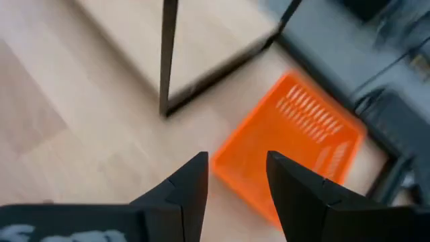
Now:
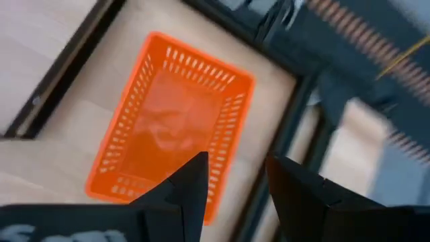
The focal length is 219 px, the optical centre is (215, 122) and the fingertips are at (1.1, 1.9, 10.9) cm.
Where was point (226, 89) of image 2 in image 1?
[324, 139]
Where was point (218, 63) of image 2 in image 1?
[331, 109]
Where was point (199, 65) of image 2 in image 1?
[313, 108]
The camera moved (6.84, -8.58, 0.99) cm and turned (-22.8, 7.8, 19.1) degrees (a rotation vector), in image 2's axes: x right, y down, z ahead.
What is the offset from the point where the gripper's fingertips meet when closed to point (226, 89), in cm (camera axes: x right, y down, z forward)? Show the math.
Same point in image 1: (324, 139)
Lens distortion: small
Corrected for the turn = (324, 139) rotated by (22.8, -7.8, -19.1) degrees = (281, 19)
Parallax in y = 19 - 89 = -70 px
Pixels from centre = 19 - 122 = -103 px
Depth = (focal length × move down - pixels from centre × move ahead) / parallax = (219 × (-8.58) - (-103) × 0.99) / (-70) = (-1879.02 - (-101.97)) / (-70) = -1777.05 / (-70) = 25.4 cm
Right of the camera = (x - centre x) × depth / focal length = (226 - 215) × 25.4 / 219 = 1.3 cm
Down from the camera = (y - centre y) × depth / focal length = (89 - 122) × 25.4 / 219 = -3.8 cm
From the fingertips = (right, down, depth) - fingertips = (1.3, -3.8, 25.4) - (1.1, 1.9, 10.9) = (0.2, -5.7, 14.5) cm
If I closed now, would that point be between the fingertips? no
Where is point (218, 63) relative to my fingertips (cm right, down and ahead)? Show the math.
Same point in image 1: (331, 109)
Lens distortion: small
Corrected for the turn = (331, 109) rotated by (22.8, -7.8, -19.1) degrees = (282, -18)
Parallax in y = -18 - 63 = -81 px
Pixels from centre = -18 - 122 = -140 px
Depth = (focal length × move down - pixels from centre × move ahead) / parallax = (219 × (-8.58) - (-140) × 0.99) / (-81) = (-1879.02 - (-138.6)) / (-81) = -1740.42 / (-81) = 21.5 cm
Right of the camera = (x - centre x) × depth / focal length = (218 - 215) × 21.5 / 219 = 0.3 cm
Down from the camera = (y - centre y) × depth / focal length = (63 - 122) × 21.5 / 219 = -5.8 cm
From the fingertips = (right, down, depth) - fingertips = (0.3, -5.8, 21.5) - (1.1, 1.9, 10.9) = (-0.8, -7.7, 10.6) cm
If I closed now, would that point be between the fingertips? no
